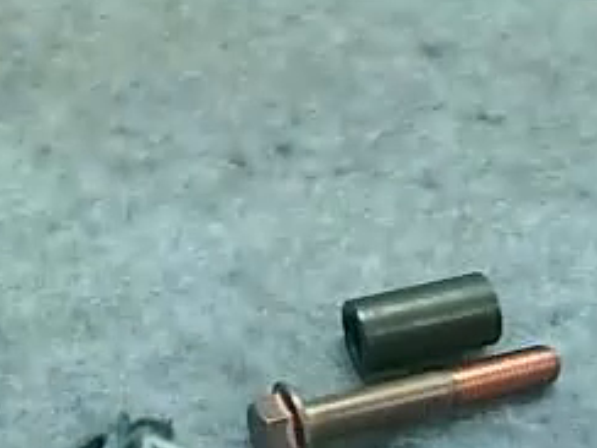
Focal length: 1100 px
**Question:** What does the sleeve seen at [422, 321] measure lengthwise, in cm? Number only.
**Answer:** 3.7

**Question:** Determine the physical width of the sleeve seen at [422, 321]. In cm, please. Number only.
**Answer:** 2.0

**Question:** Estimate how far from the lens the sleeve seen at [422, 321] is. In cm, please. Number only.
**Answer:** 25.6

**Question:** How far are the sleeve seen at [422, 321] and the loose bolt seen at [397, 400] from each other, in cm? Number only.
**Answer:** 2.0

